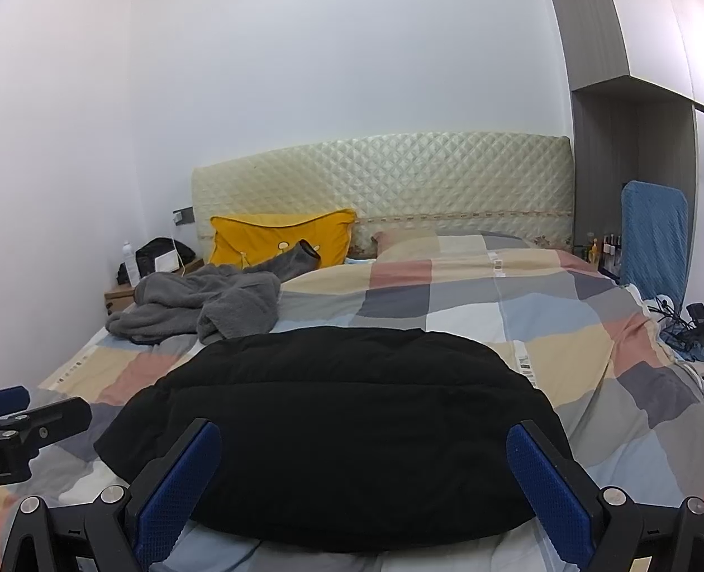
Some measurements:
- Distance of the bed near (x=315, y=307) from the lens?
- 0.941 m.
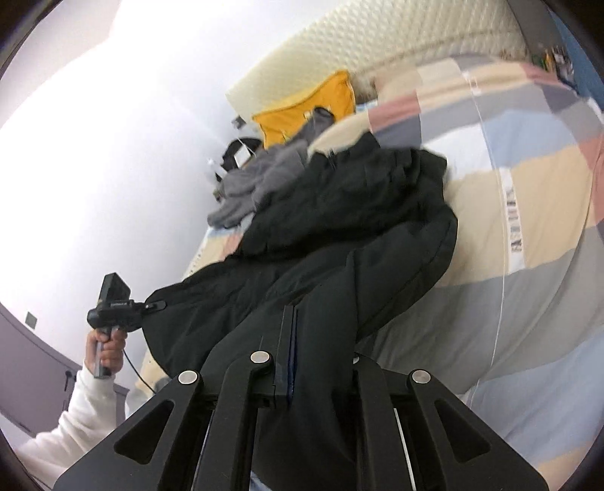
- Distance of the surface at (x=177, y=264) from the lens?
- 1.509 m.
